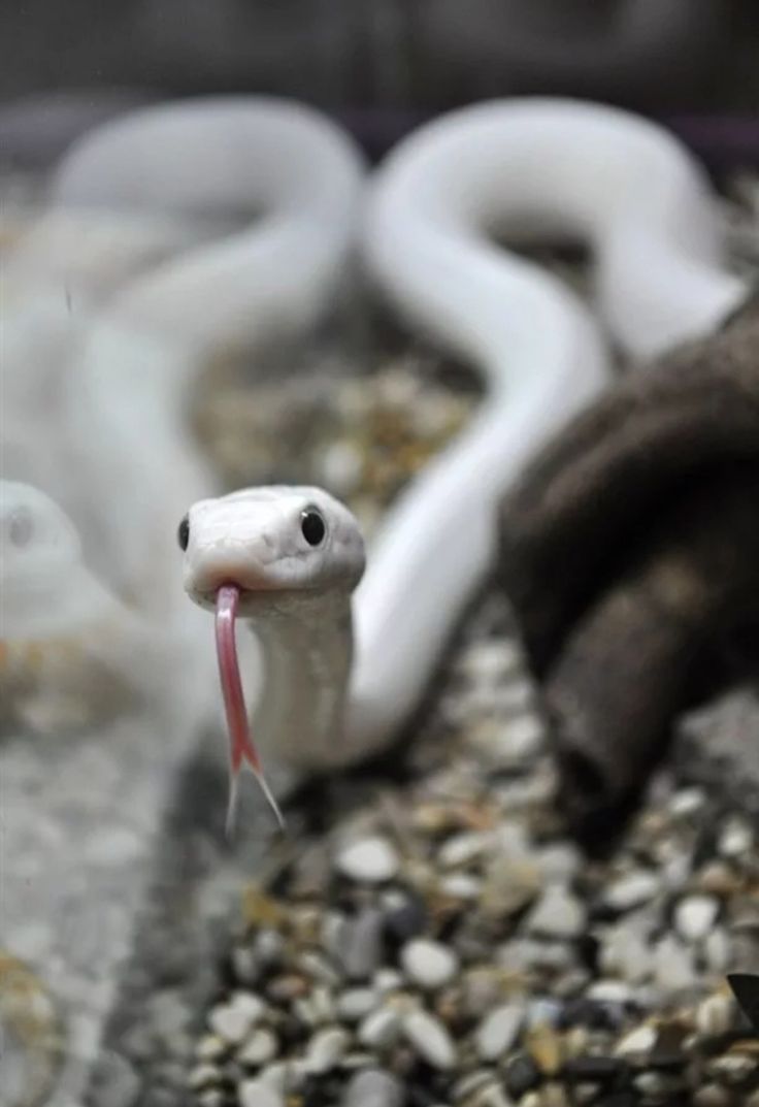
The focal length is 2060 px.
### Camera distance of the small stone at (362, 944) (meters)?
0.274 meters

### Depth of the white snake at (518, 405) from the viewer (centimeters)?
36.7 centimeters

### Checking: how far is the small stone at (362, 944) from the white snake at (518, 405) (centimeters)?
12.5 centimeters

